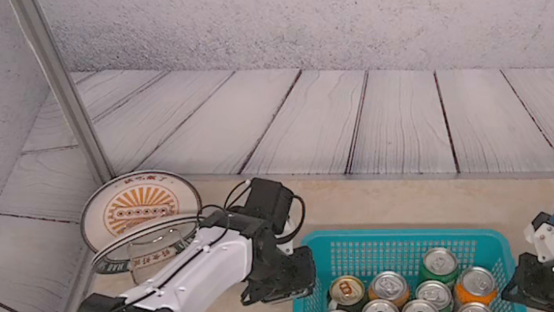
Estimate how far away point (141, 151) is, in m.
1.226
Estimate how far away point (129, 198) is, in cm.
97.9
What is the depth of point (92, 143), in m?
1.179
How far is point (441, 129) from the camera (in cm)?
117.8
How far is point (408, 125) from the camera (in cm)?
116.6
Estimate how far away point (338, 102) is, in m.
1.124
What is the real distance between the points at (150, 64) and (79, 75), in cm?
13.7
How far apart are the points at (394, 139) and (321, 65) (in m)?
0.223
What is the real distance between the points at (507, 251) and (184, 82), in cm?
65.6
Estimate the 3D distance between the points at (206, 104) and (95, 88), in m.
0.201
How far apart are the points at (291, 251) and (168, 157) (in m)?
0.499
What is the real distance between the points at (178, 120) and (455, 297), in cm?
63.7
